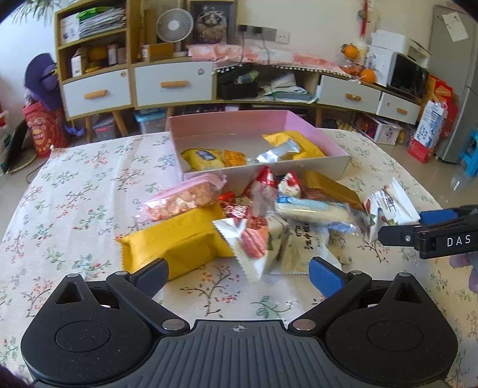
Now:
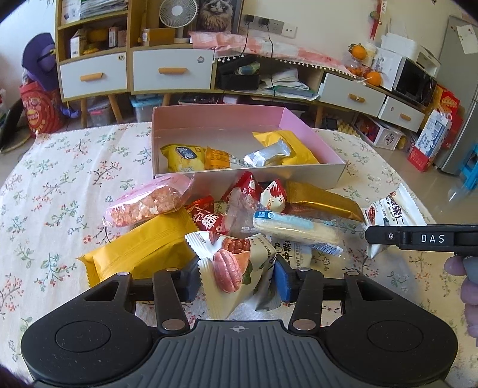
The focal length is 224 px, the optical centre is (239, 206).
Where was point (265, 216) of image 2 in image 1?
[286, 201]
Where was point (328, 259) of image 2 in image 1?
[343, 239]
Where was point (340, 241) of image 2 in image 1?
[352, 220]
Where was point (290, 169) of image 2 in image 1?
[301, 162]
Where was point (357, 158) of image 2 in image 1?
[359, 152]
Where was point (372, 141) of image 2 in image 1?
[372, 137]
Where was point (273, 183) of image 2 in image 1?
[288, 174]
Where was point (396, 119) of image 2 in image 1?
[393, 114]
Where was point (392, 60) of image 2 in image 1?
[384, 56]
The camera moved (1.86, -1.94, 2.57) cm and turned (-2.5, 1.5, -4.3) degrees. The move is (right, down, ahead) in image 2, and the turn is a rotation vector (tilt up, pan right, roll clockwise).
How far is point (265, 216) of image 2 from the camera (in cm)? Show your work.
In image 1: (286, 201)
Lens distortion: small
With the camera's turn undone = (286, 201) rotated by (2.5, -1.5, 4.3) degrees = (281, 195)
Parallax in y = 195 - 216 = -21 px
Pixels from centre = 195 - 206 = -11 px
Depth = (focal length · move down - pixels from centre · move ahead) / parallax = (224 · (-1.94) - (-11) · 2.57) / (-21) = (-434.56 - (-28.27)) / (-21) = -406.29 / (-21) = 19.3 cm
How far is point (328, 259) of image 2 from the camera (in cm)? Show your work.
In image 1: (343, 239)
Lens distortion: too large to triangulate
Depth ≈ 21.9 cm
